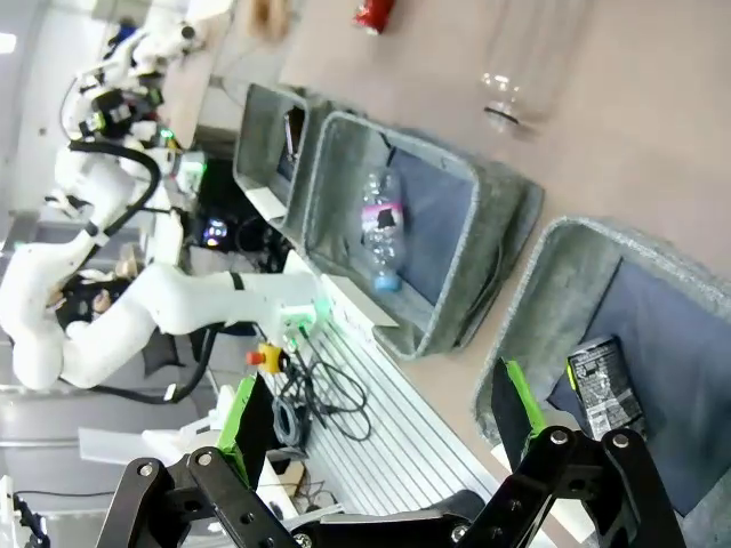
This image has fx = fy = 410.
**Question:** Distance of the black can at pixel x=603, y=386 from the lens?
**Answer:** I'd say 31.1 cm.

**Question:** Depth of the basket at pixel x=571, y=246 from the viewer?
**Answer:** The basket at pixel x=571, y=246 sits about 31.6 cm away.

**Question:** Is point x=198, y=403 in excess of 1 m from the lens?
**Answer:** Yes.

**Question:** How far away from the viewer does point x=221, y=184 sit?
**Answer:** About 187.8 cm from the camera.

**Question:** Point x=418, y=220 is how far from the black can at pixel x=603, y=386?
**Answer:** approx 31.0 cm

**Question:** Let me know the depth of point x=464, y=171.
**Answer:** 46.5 cm, roughly.

